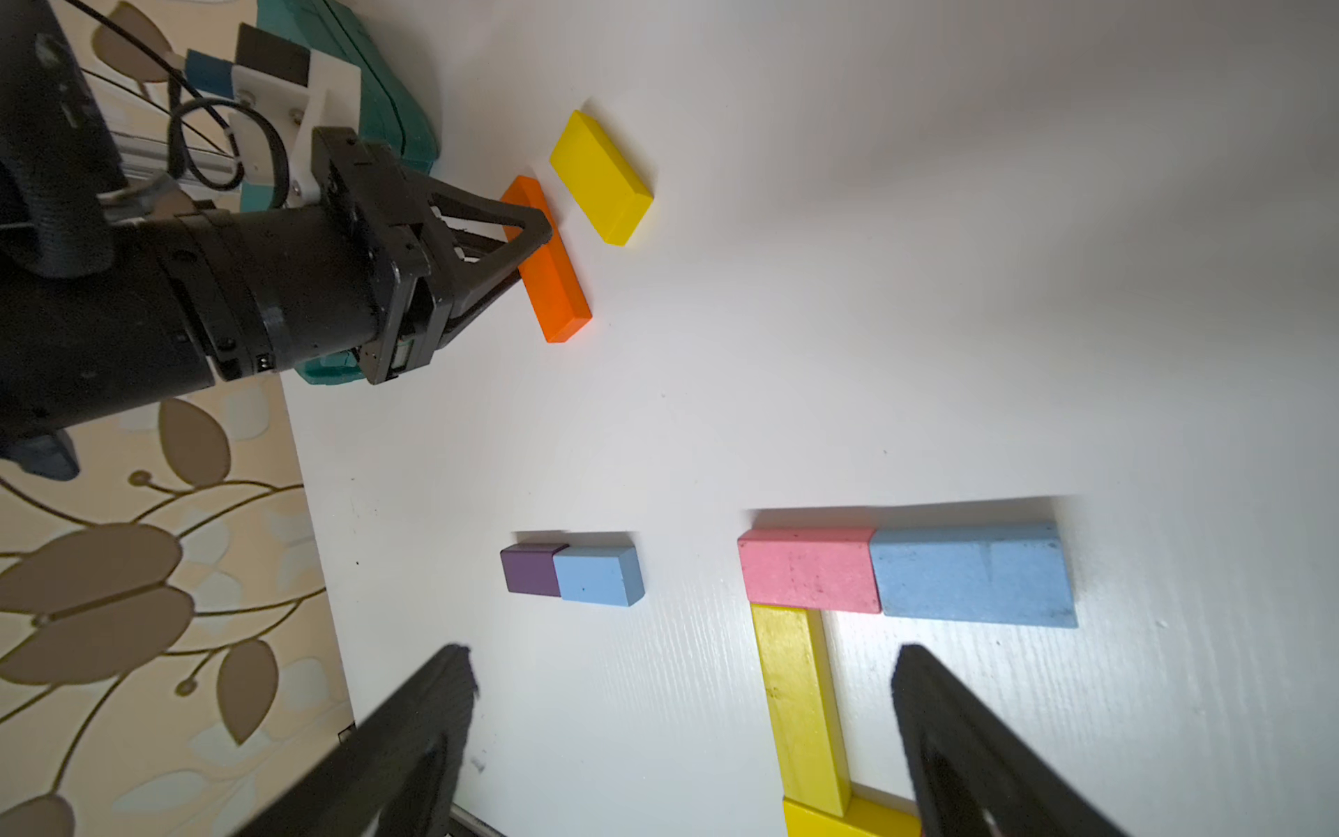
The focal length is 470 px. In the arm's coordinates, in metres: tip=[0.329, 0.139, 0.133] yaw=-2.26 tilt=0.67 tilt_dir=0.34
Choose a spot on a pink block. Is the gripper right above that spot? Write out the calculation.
Pink block: at (806, 568)
Going straight down, the gripper lands at: (845, 507)
Gap right in the image ≈ -0.011 m
Gap up in the image ≈ -0.023 m
Image right, in the arm's axes = (cos(yaw), sin(yaw)) = (cos(-2.26), sin(-2.26)) = (-0.636, -0.772)
Image up, in the arm's axes = (-sin(yaw), cos(yaw)) = (0.772, -0.636)
Move = gap right × image right + gap up × image up = -0.011 × (-0.636, -0.772) + (-0.023) × (0.772, -0.636) = (-0.011, 0.023) m
New position = tip + move = (0.329, 0.139) + (-0.011, 0.023) = (0.318, 0.162) m
Distance to move = √((-0.011)² + 0.023²) = 0.025 m
Lined up (within 0.02 m)? 0.025 ≥ 0.02, so no
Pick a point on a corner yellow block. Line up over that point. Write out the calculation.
Corner yellow block: at (602, 181)
Going straight down, the gripper lands at: (845, 507)
Gap right in the image ≈ -0.121 m
Gap up in the image ≈ 0.139 m
Image right, in the arm's axes = (cos(yaw), sin(yaw)) = (cos(-2.26), sin(-2.26)) = (-0.636, -0.772)
Image up, in the arm's axes = (-sin(yaw), cos(yaw)) = (0.772, -0.636)
Move = gap right × image right + gap up × image up = -0.121 × (-0.636, -0.772) + 0.139 × (0.772, -0.636) = (0.184, 0.005) m
New position = tip + move = (0.329, 0.139) + (0.184, 0.005) = (0.513, 0.144) m
Distance to move = √(0.184² + 0.005²) = 0.184 m
Lined up already (within 0.02 m)? 0.184 ≥ 0.02, so no
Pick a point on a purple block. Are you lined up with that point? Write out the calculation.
Purple block: at (527, 559)
Going straight down, the gripper lands at: (845, 507)
Gap right in the image ≈ -0.195 m
Gap up in the image ≈ -0.067 m
Image right, in the arm's axes = (cos(yaw), sin(yaw)) = (cos(-2.26), sin(-2.26)) = (-0.636, -0.772)
Image up, in the arm's axes = (-sin(yaw), cos(yaw)) = (0.772, -0.636)
Move = gap right × image right + gap up × image up = -0.195 × (-0.636, -0.772) + (-0.067) × (0.772, -0.636) = (0.072, 0.193) m
New position = tip + move = (0.329, 0.139) + (0.072, 0.193) = (0.401, 0.332) m
Distance to move = √(0.072² + 0.193²) = 0.206 m
Lined up (within 0.02 m)? 0.206 ≥ 0.02, so no
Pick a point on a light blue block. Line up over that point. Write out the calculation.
Light blue block: at (597, 570)
Going straight down, the gripper lands at: (845, 507)
Gap right in the image ≈ -0.133 m
Gap up in the image ≈ -0.058 m
Image right, in the arm's axes = (cos(yaw), sin(yaw)) = (cos(-2.26), sin(-2.26)) = (-0.636, -0.772)
Image up, in the arm's axes = (-sin(yaw), cos(yaw)) = (0.772, -0.636)
Move = gap right × image right + gap up × image up = -0.133 × (-0.636, -0.772) + (-0.058) × (0.772, -0.636) = (0.040, 0.140) m
New position = tip + move = (0.329, 0.139) + (0.040, 0.140) = (0.369, 0.279) m
Distance to move = √(0.040² + 0.140²) = 0.146 m
Lined up already (within 0.02 m)? 0.146 ≥ 0.02, so no
